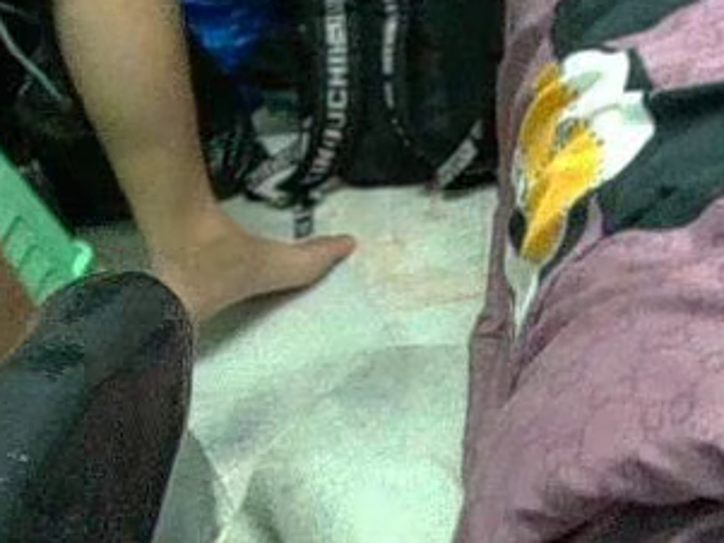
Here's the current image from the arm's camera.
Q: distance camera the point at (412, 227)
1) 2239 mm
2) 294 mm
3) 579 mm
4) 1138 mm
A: 4) 1138 mm
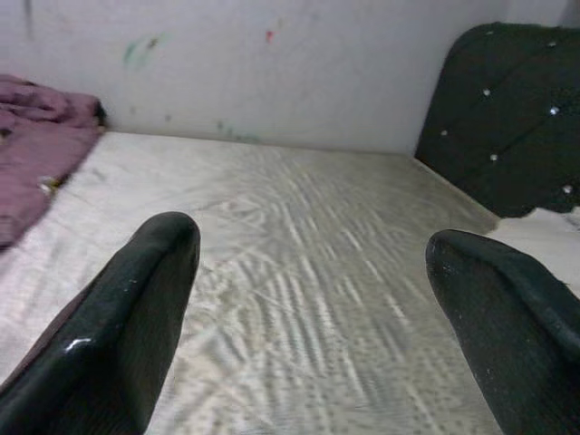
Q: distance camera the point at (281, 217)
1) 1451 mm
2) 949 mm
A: 2) 949 mm
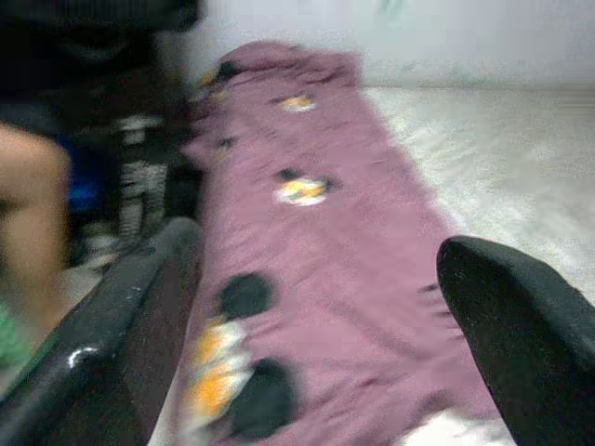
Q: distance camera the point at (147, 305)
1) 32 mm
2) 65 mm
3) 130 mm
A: 2) 65 mm
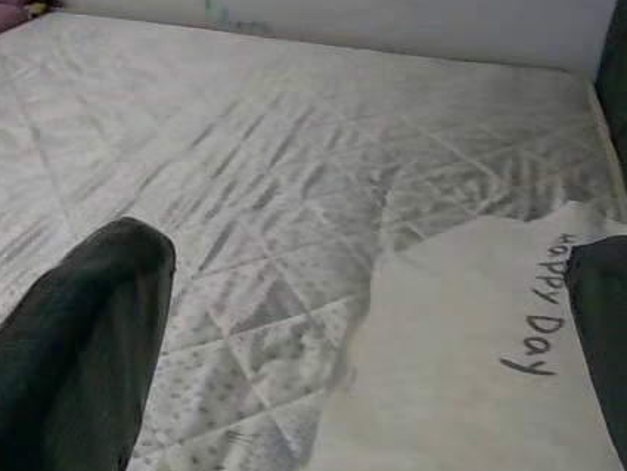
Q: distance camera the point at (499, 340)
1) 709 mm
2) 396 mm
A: 2) 396 mm
